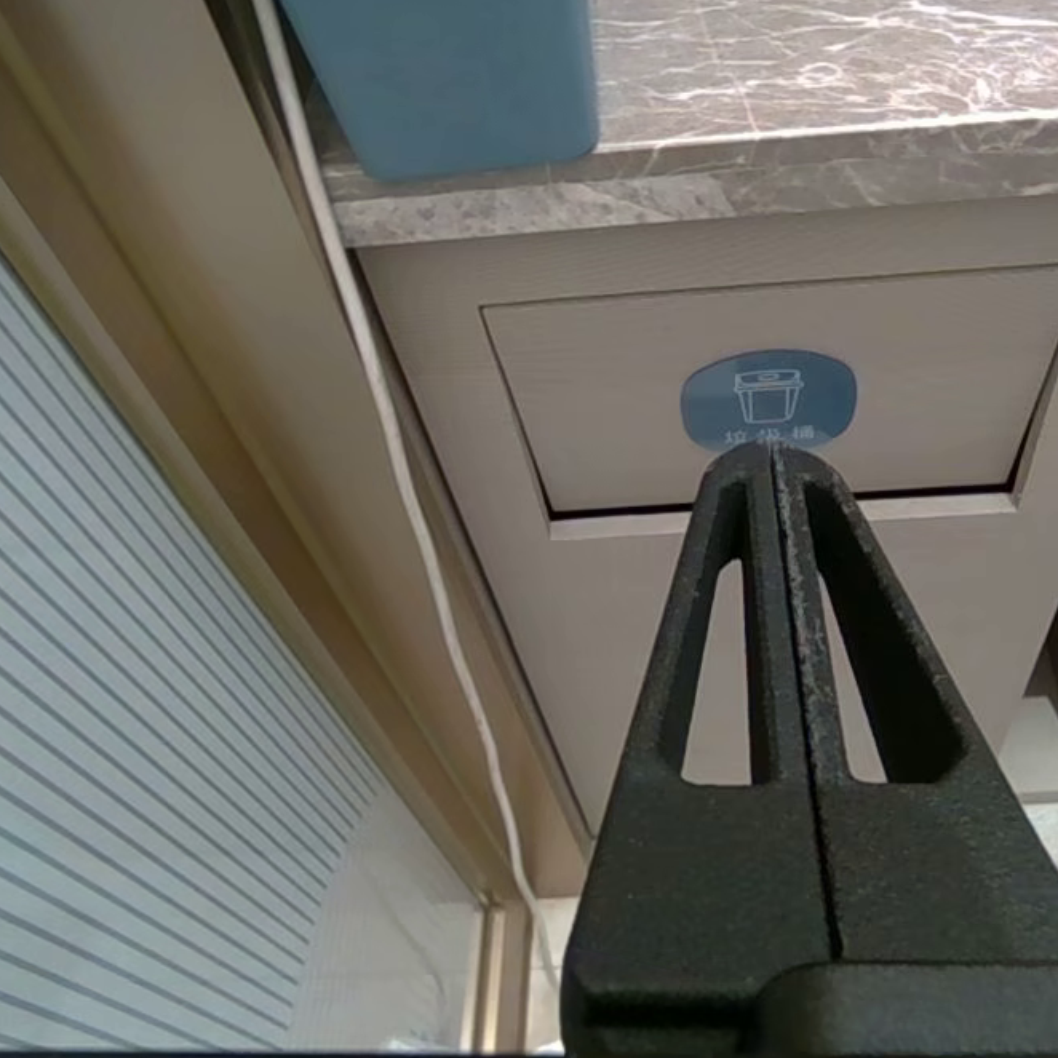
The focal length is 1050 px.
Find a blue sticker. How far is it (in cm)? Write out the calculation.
Pixel: (767, 392)
Endpoints: (681, 404), (855, 395)
Apparent span = sqrt((855 - 681)^2 + (404 - 395)^2) = 174 px
Real span: about 10.0 cm
Distance from the camera = focal length * real span / apparent span = 1050 * 10.0 / 174 = 60.3 cm
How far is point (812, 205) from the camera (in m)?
0.44
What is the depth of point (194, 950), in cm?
48.7
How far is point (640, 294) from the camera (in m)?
0.52
